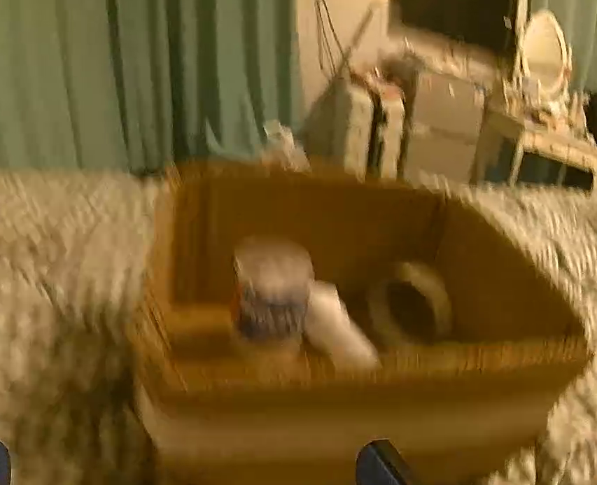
Depth-wise, point (19, 70) exceeds point (360, 413) by 0.82 m.
Straight-line distance, point (19, 70) to point (272, 199): 1.10 m.
From the camera, point (348, 64) is more distant than point (272, 199) by 1.79 m.
The distance from the camera to point (190, 127) is 2.19 m.
The distance separating point (190, 127) and point (196, 99) is roughly 0.16 m.
